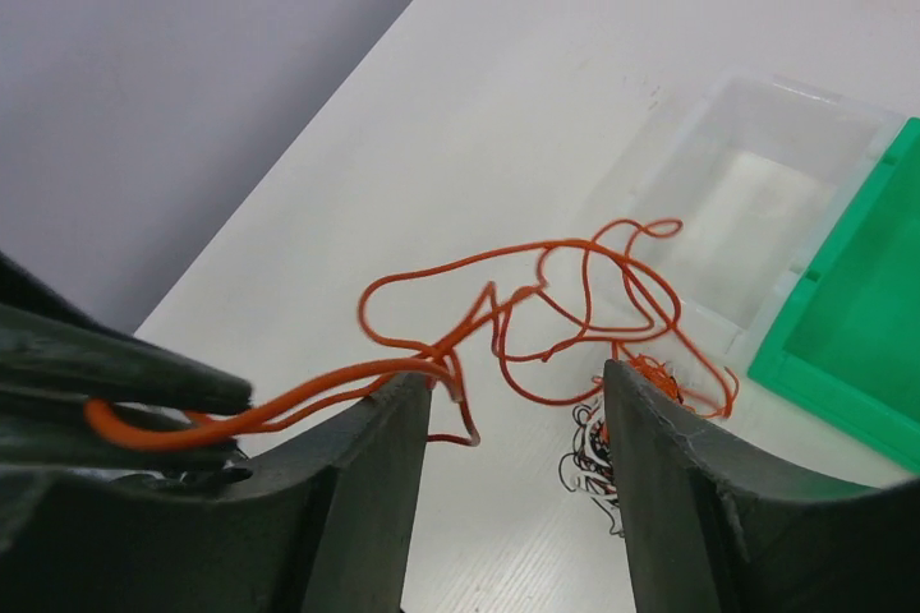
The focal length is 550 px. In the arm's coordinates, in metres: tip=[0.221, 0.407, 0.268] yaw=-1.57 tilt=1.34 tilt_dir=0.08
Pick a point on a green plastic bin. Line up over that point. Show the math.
Green plastic bin: pixel (911, 348)
Going straight down, the gripper lands at: (624, 488)
Error right in the image ~ 0.190 m
Error up in the image ~ 0.080 m
Image right, in the arm's axes = (cos(yaw), sin(yaw)) = (cos(-1.57), sin(-1.57)) = (0.001, -1.000)
Image up, in the arm's axes = (-sin(yaw), cos(yaw)) = (1.000, 0.001)
Move = error right * image right + error up * image up = 0.190 * (0.001, -1.000) + 0.080 * (1.000, 0.001) = (0.080, -0.190) m
Target = tip + move = (0.221, 0.407) + (0.080, -0.190) = (0.301, 0.217) m
Distance to move = sqrt(0.080**2 + (-0.190)**2) = 0.206 m
Lined up already (within 0.02 m)? 0.206 >= 0.02, so no
